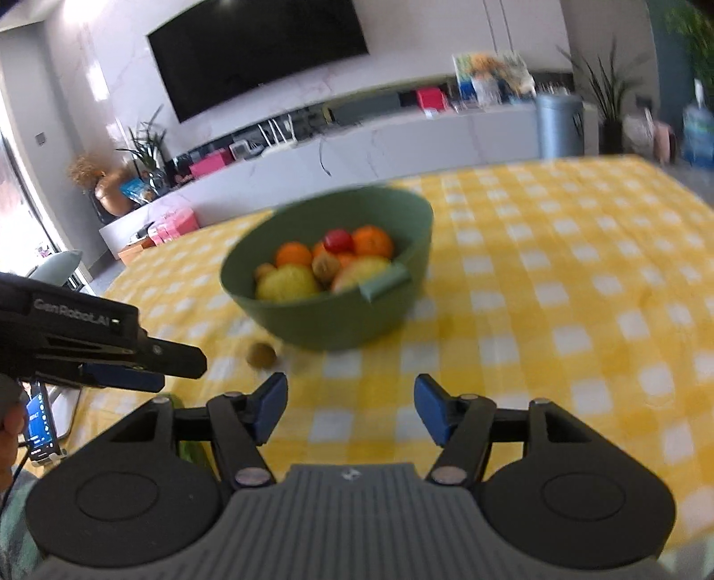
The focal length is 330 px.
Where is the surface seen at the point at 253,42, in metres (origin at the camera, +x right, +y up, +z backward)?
(-0.530, 1.380, -1.338)

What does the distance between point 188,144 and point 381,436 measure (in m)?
2.272

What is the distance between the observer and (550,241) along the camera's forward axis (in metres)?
0.319

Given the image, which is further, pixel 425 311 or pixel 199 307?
pixel 199 307

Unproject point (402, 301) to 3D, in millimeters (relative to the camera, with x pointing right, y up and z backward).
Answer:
(38, -1, -253)

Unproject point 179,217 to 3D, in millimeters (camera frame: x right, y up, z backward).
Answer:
(-1053, 503, -1803)

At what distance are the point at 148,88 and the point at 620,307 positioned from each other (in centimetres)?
246.2

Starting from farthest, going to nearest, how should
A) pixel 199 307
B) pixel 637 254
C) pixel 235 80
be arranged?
1. pixel 235 80
2. pixel 199 307
3. pixel 637 254

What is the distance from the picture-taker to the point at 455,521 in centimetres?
4.3

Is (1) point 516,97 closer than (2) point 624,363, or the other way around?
(2) point 624,363

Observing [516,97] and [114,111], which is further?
[114,111]

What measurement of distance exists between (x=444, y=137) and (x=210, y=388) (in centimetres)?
160.4

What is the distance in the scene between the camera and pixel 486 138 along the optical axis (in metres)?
1.447

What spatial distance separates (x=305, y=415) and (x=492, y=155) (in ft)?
5.519

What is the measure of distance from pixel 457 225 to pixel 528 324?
0.601ft

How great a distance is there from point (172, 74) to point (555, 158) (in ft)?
7.028

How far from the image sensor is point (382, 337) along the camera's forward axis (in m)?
0.283

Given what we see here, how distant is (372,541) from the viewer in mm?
39

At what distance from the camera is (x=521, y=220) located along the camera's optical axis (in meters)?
0.366

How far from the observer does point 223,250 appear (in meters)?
0.529

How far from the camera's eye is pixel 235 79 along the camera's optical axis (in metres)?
1.484

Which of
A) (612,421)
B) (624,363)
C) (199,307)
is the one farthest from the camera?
(199,307)

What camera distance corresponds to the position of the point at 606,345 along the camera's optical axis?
204 millimetres
